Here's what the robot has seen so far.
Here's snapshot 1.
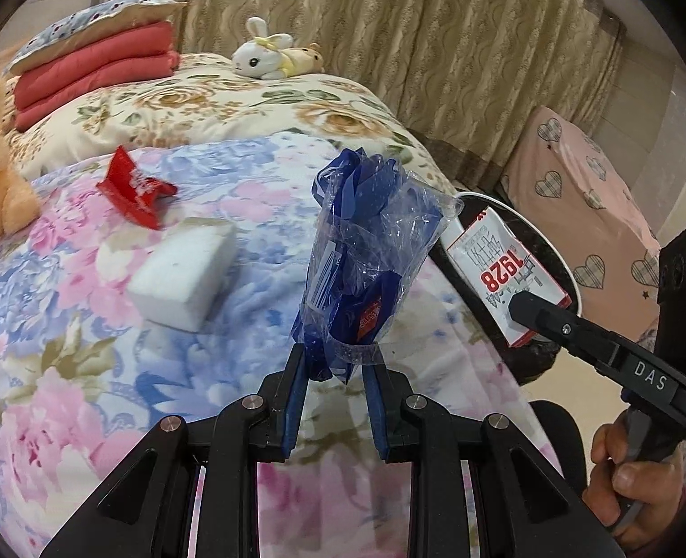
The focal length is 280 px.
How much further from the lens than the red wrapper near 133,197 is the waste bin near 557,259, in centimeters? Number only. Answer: 11.8
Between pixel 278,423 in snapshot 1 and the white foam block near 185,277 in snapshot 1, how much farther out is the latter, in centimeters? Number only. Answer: 6.4
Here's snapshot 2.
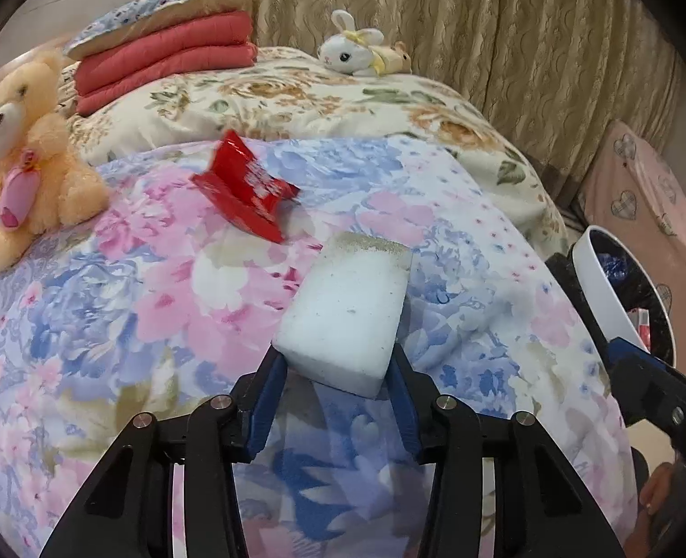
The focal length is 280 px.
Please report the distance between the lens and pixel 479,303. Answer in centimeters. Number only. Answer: 16.4
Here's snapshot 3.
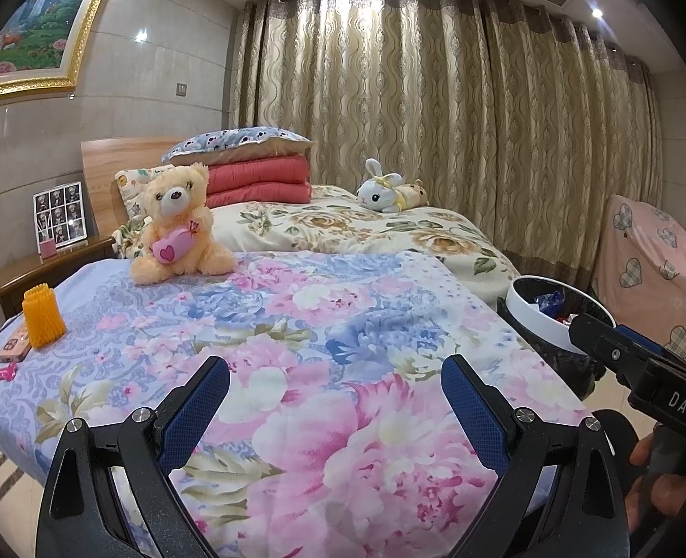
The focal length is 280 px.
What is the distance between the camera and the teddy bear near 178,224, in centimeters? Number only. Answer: 40.4
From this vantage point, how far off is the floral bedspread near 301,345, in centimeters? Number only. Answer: 28.5
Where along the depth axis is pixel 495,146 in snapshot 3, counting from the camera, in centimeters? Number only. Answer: 136.1
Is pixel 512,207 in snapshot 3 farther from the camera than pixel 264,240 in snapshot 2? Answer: Yes.
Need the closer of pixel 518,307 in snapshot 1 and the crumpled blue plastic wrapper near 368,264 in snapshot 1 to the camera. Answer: crumpled blue plastic wrapper near 368,264 in snapshot 1
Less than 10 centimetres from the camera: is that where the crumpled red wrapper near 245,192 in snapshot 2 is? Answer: No.
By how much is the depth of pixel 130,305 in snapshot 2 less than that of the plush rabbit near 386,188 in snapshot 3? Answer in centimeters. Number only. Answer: 81.9
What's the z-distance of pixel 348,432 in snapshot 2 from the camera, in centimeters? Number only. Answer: 11.0
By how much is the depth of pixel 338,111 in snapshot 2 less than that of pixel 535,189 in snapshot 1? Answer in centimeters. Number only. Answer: 96.6
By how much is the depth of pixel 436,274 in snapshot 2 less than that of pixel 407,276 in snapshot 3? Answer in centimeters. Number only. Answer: 29.8
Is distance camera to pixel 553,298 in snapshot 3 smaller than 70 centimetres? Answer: Yes.
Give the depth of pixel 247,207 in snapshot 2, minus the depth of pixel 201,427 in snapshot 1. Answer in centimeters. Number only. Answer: 10.2
